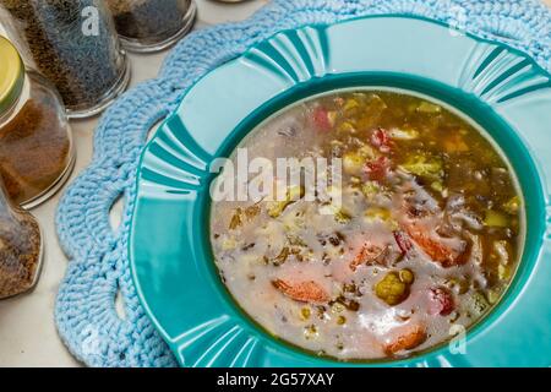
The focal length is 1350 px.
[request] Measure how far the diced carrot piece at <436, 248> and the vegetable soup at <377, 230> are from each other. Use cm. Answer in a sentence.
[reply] The distance of the diced carrot piece at <436, 248> from the vegetable soup at <377, 230> is about 3.0 cm.
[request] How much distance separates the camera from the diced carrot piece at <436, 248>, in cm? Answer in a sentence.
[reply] The estimated depth of the diced carrot piece at <436, 248> from the camera is 64.4 cm.
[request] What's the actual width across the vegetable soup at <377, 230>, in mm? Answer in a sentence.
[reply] The span of the vegetable soup at <377, 230> from edge to edge is 149 mm.
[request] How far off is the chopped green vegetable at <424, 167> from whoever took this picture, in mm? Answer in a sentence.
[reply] The chopped green vegetable at <424, 167> is at a depth of 670 mm.
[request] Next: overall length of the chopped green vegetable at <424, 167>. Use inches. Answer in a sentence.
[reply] From one end to the other, the chopped green vegetable at <424, 167> is roughly 0.8 in.
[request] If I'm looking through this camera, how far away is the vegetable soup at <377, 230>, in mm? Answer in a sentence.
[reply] The z-distance from the camera to the vegetable soup at <377, 230> is 653 mm.
